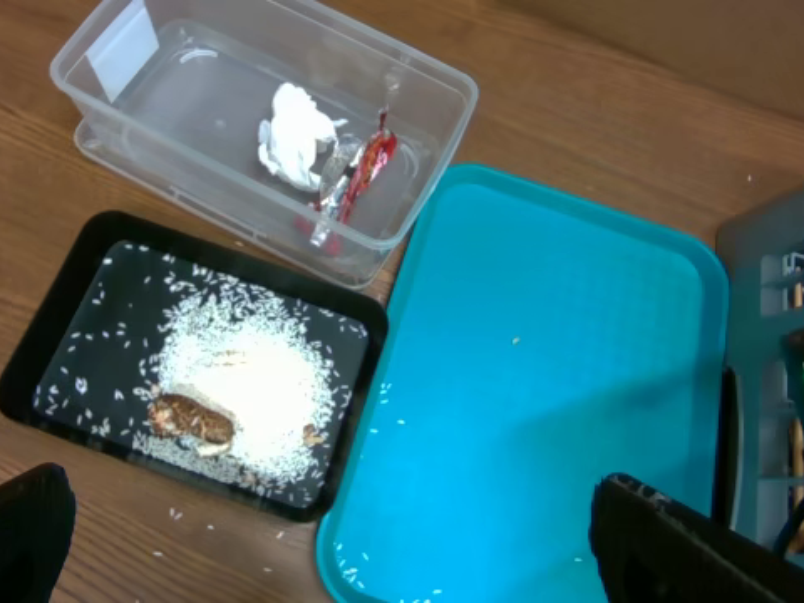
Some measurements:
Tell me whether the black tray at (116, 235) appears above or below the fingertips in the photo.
above

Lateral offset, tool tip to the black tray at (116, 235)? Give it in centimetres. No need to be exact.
19 cm left

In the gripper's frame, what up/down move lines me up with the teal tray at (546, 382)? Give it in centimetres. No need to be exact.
20 cm down

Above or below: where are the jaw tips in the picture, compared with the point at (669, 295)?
below

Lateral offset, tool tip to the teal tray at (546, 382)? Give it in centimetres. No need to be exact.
19 cm right

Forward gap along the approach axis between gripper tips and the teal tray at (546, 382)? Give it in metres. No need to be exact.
0.33 m

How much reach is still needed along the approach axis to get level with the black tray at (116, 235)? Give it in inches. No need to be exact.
15 in

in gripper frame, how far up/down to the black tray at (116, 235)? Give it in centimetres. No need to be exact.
9 cm down

